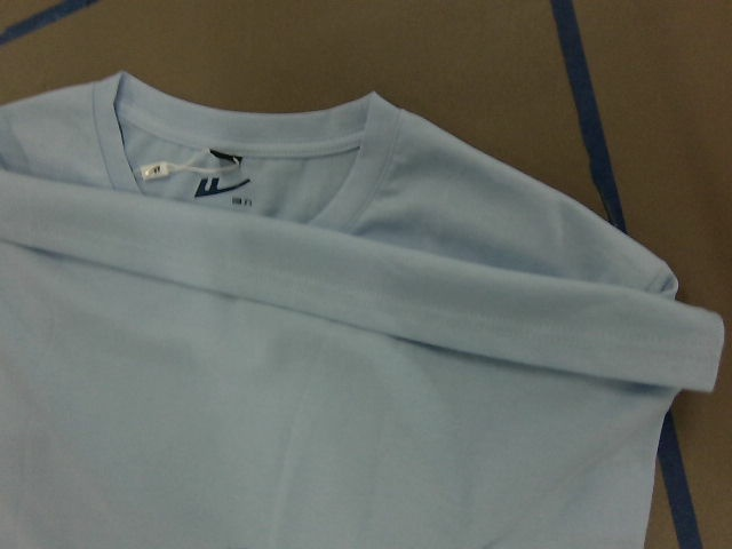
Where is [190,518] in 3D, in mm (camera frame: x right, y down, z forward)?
(-106, 147, 316)

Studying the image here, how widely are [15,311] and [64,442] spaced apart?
0.298 ft

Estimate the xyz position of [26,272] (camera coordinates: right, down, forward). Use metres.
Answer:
(-0.220, 0.000, 0.342)

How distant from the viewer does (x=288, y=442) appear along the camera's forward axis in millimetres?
300

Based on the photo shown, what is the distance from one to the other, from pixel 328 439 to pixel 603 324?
0.156 m

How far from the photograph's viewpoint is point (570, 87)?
0.263 metres

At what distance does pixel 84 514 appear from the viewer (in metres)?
0.333

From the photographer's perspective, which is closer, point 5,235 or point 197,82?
point 197,82

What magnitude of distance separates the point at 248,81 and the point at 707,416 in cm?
29.7

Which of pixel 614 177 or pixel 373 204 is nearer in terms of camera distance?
pixel 614 177

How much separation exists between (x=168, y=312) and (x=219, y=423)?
0.238 feet

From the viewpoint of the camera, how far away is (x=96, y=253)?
327 mm

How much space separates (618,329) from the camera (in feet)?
0.816

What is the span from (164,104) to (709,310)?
316mm

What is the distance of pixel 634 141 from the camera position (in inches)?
10.10

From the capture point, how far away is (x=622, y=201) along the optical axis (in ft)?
0.848

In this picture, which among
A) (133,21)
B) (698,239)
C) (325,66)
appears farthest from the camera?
(133,21)

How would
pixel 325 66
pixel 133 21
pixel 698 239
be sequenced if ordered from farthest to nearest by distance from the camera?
1. pixel 133 21
2. pixel 325 66
3. pixel 698 239

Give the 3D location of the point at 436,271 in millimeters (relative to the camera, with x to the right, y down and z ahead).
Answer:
(35, -1, 270)

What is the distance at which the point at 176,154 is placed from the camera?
1.041 feet

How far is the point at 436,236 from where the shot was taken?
0.280m

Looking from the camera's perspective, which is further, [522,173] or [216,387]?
[216,387]

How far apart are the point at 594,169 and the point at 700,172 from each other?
0.154ft
